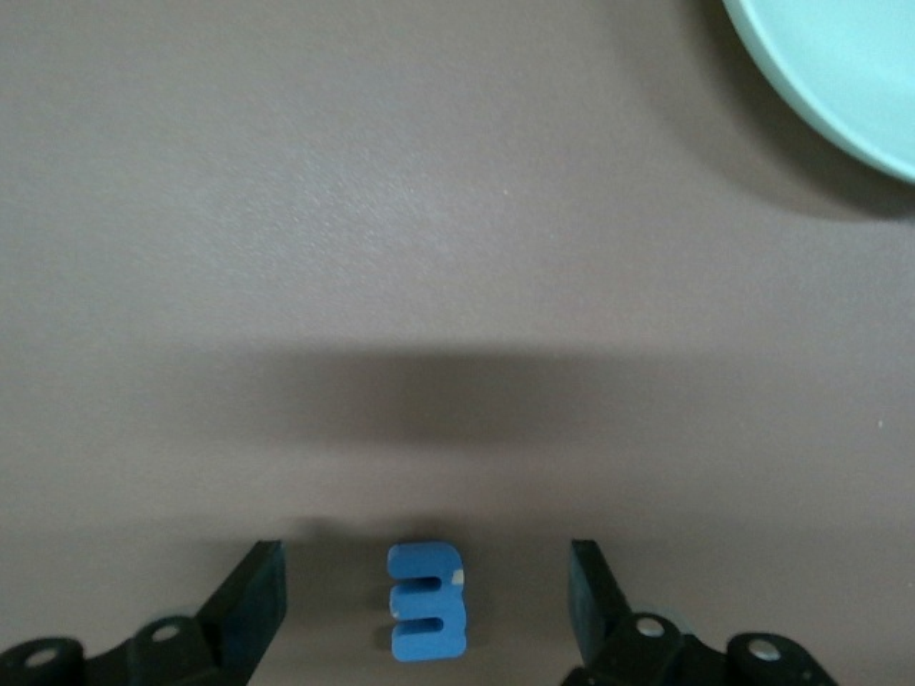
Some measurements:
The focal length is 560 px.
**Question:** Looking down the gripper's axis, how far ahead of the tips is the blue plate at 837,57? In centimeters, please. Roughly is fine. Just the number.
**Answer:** 2

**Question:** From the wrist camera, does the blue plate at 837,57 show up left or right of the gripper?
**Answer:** right

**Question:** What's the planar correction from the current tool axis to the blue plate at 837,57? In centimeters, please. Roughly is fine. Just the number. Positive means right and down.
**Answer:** (13, -15)

